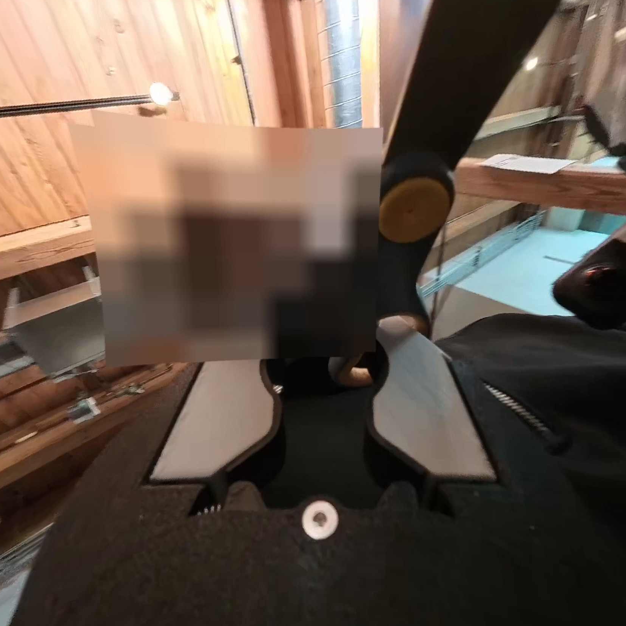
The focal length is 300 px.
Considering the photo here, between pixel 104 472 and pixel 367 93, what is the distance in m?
2.861

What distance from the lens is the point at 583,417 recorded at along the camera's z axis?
16.8cm

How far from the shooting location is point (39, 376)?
224.5cm

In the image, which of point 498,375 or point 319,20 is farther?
point 319,20

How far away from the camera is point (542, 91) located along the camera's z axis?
4701 mm

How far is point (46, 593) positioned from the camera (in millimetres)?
47

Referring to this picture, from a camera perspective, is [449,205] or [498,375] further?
[498,375]

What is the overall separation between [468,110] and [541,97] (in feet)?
22.249

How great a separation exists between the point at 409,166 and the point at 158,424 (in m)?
0.088

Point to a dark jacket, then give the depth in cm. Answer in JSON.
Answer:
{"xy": [575, 397], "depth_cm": 17.6}

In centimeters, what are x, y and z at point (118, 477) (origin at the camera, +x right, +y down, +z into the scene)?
(-3.9, 3.4, 6.3)

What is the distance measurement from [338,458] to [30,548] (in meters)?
3.047

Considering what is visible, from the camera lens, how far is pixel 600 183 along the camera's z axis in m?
1.385

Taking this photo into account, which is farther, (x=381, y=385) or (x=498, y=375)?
(x=498, y=375)

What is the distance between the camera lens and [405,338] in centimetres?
10.2

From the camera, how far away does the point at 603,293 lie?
172mm

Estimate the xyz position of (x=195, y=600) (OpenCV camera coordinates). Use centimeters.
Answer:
(-1.6, 4.1, 4.2)

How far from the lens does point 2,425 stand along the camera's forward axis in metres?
2.230
